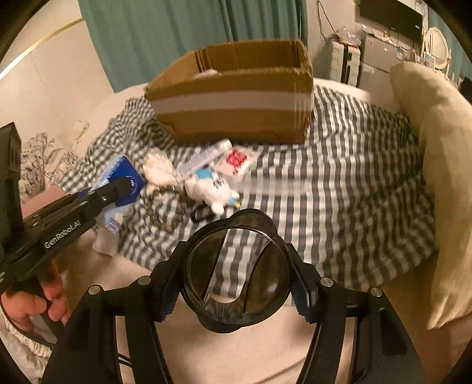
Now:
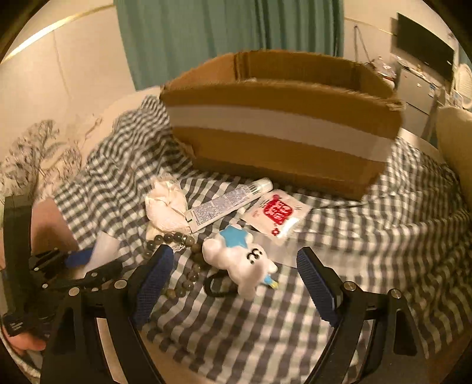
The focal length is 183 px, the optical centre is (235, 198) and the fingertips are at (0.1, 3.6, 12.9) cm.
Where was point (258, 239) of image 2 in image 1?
[223, 177]
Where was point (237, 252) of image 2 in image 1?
[207, 182]
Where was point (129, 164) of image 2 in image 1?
[127, 152]
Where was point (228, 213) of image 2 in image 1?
[202, 166]
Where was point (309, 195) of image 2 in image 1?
[260, 146]
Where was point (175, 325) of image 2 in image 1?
[173, 246]
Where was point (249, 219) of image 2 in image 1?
[217, 168]
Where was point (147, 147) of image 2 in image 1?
[137, 137]
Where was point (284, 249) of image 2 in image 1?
[242, 182]
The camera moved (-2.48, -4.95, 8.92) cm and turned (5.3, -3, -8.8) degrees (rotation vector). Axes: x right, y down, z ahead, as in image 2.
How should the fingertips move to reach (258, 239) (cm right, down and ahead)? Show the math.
Match in image 1: (223, 177)
Lens distortion: small
With the camera's turn undone = (223, 177) rotated by (-5.3, 3, 8.8) degrees = (235, 193)
Shift in y = 193 - 239 = -46 px
Pixels from centre = 193 - 198 = -5 px
Depth = (focal length * move down - pixels from centre * move ahead) / shift = (183 * (-4.95) - (-5) * 8.92) / (-46) = (-905.85 - (-44.6)) / (-46) = -861.25 / (-46) = 18.7 cm
Right of the camera = (x - centre x) * depth / focal length = (258 - 235) * 18.7 / 183 = 2.4 cm
Down from the camera = (y - centre y) * depth / focal length = (239 - 198) * 18.7 / 183 = 4.2 cm
Offset = (right, down, depth) - fingertips = (2.4, 4.2, 18.7) - (0.1, 3.6, 12.9) = (2.3, 0.6, 5.8) cm
Is that point where the fingertips would close? no
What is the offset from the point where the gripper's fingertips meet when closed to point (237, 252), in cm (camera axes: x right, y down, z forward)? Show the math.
Match in image 1: (207, 182)
Lens distortion: small
With the camera's turn undone = (207, 182) rotated by (-5.3, 3, 8.8) degrees = (218, 196)
Shift in y = 196 - 252 = -56 px
Pixels from centre = 196 - 198 = -2 px
Depth = (focal length * move down - pixels from centre * move ahead) / shift = (183 * (-4.95) - (-2) * 8.92) / (-56) = (-905.85 - (-17.84)) / (-56) = -888.01 / (-56) = 15.9 cm
Right of the camera ~ 0.2 cm
Down from the camera ~ 4.9 cm
Offset = (right, down, depth) - fingertips = (0.2, 4.9, 15.9) - (0.1, 3.6, 12.9) = (0.1, 1.3, 3.0) cm
Is that point where the fingertips would close? no
